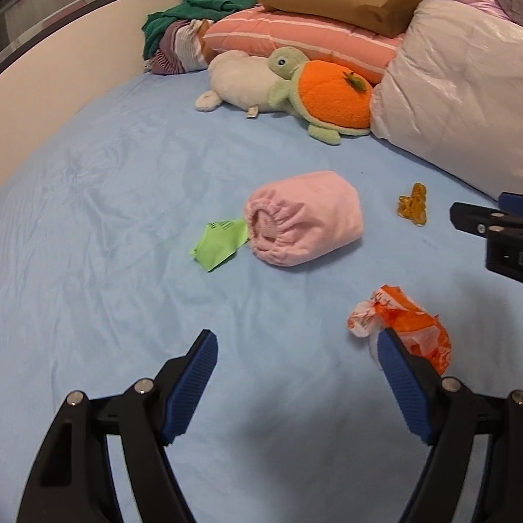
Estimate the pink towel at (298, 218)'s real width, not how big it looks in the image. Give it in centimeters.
8.2cm.

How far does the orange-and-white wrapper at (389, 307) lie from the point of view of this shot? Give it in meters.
0.200m.

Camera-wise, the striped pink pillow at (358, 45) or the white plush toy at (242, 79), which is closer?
The striped pink pillow.

